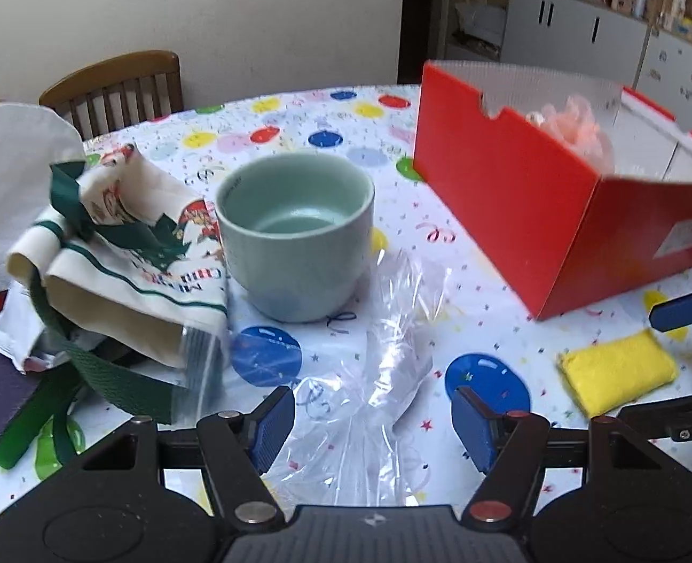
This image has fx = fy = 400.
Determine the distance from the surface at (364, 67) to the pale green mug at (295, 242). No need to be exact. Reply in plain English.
The distance separating the surface at (364, 67) and the pale green mug at (295, 242) is roughly 123 cm.
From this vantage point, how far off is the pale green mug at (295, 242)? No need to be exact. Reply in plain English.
The distance from the camera to the pale green mug at (295, 242) is 18 cm.
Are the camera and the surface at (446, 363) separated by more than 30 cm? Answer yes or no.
No.
